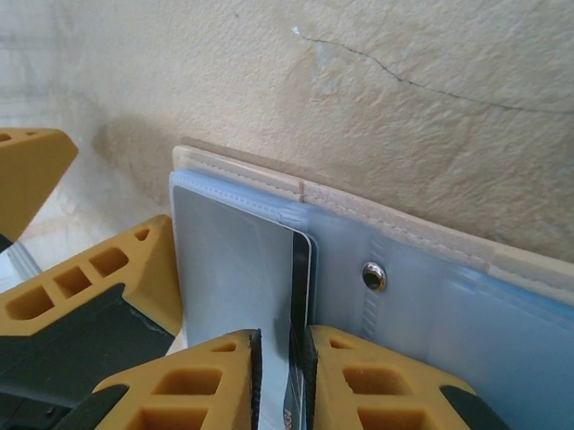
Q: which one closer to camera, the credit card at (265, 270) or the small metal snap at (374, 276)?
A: the small metal snap
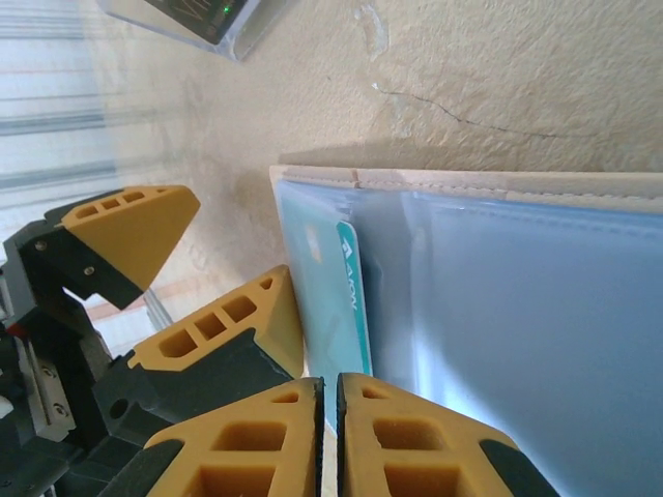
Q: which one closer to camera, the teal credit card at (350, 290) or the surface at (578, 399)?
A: the surface at (578, 399)
